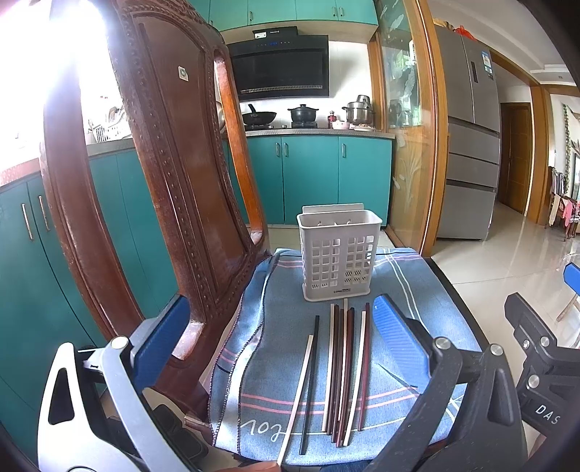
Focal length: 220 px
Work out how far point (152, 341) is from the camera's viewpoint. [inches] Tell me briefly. That's 2.8 inches.
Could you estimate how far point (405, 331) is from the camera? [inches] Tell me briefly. About 3.0 inches.
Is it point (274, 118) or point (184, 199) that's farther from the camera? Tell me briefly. Farther: point (274, 118)
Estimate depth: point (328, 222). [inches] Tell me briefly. Point (328, 222) sits about 16.3 inches away.
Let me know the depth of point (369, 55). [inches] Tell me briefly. Estimated at 57.8 inches.
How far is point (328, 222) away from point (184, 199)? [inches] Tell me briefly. Roughly 10.6 inches.
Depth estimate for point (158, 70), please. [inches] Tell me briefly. About 7.0 inches from the camera.
